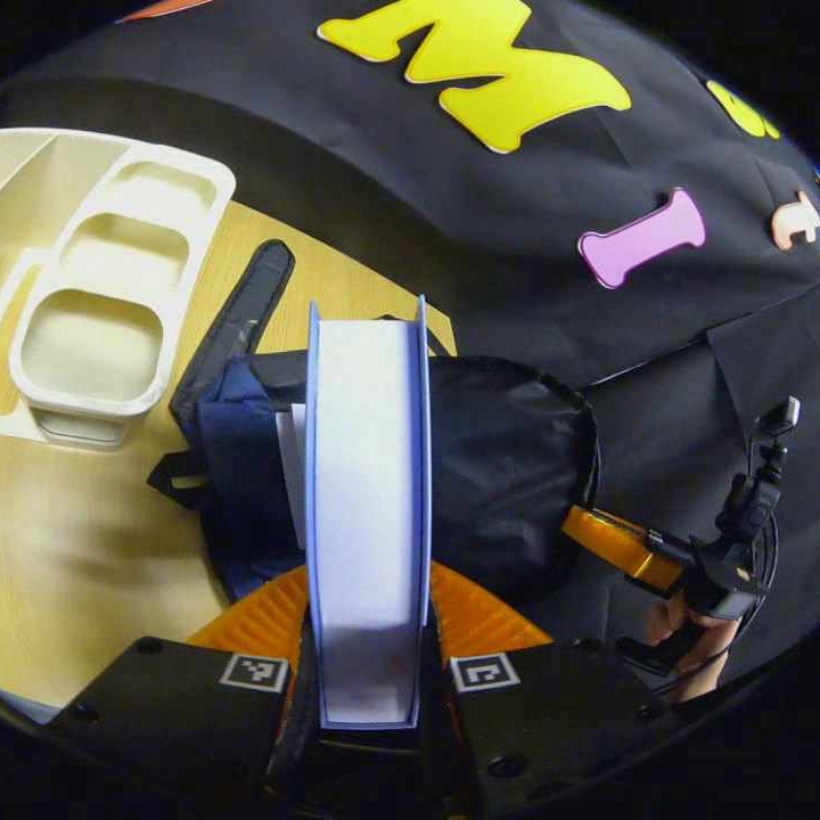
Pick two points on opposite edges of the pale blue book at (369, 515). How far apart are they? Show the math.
Actual size ≈ 3.8 cm
Edges: (303, 517), (432, 514)
Size in the image = √((432 − 303)² + (517 − 514)²) = 129 px
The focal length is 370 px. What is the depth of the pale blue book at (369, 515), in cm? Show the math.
Distance from the camera = focal length × actual size / size in the image = 370 × 3.8 / 129 = 10.9 cm
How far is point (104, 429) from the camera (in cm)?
22.4
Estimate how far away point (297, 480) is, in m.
0.381
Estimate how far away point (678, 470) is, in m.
0.719
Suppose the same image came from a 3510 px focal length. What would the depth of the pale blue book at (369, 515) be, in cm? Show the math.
Distance from the camera = focal length × actual size / size in the image = 3510 × 3.8 / 129 = 103.4 cm
